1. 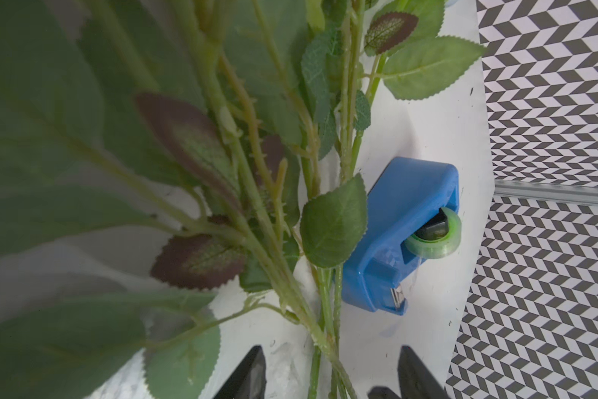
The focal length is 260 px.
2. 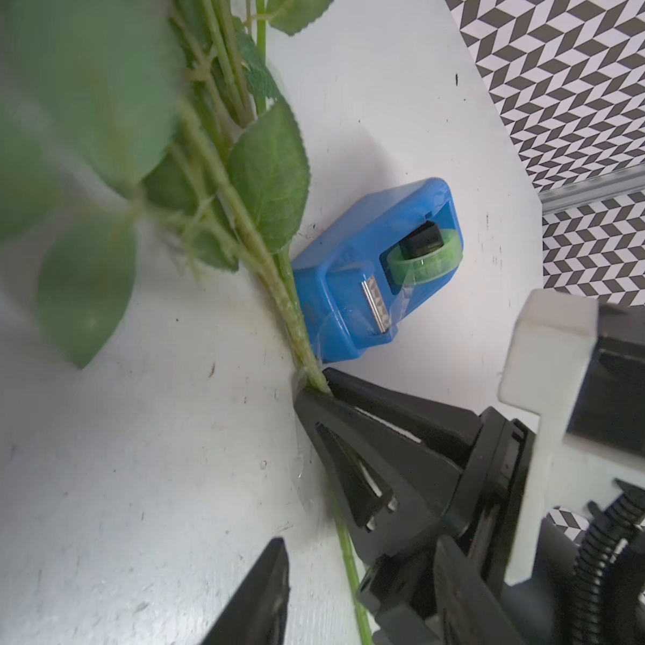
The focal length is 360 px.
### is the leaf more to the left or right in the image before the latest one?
Right

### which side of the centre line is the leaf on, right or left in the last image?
Left

